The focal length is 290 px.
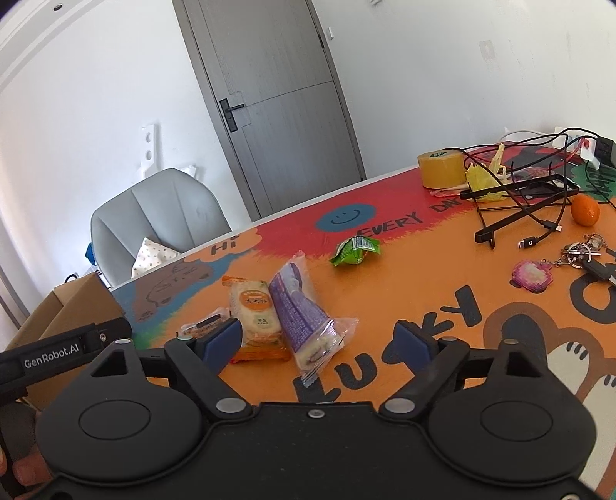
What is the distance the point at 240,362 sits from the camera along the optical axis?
240mm

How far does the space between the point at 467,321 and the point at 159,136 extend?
6.297ft

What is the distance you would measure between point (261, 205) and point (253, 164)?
0.291 metres

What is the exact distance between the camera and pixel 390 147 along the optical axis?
4.630 ft

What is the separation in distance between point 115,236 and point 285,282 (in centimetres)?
78.5

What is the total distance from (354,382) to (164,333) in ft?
0.806

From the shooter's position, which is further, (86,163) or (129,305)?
(86,163)

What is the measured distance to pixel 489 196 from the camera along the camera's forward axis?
13.49 inches

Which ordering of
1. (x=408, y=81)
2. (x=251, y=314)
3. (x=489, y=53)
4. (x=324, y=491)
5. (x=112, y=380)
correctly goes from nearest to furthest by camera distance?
(x=324, y=491)
(x=112, y=380)
(x=251, y=314)
(x=489, y=53)
(x=408, y=81)

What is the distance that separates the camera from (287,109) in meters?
1.670

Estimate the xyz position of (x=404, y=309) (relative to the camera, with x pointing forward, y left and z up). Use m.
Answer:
(0.238, -0.076, -0.049)

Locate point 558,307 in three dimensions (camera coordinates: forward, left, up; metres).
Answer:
(0.172, -0.200, -0.045)

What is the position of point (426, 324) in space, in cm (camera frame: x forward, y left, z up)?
(21.8, -8.9, -5.7)

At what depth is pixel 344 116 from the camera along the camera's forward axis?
5.804ft

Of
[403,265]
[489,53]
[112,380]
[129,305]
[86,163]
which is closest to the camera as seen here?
[112,380]

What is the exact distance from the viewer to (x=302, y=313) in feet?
0.733

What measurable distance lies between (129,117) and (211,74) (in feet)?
2.002

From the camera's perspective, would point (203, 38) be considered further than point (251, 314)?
Yes

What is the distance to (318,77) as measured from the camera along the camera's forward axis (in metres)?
1.616

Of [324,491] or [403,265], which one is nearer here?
[324,491]

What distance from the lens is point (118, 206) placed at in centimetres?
78.4

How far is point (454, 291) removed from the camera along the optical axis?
23.6 centimetres

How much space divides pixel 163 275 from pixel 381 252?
38.1cm
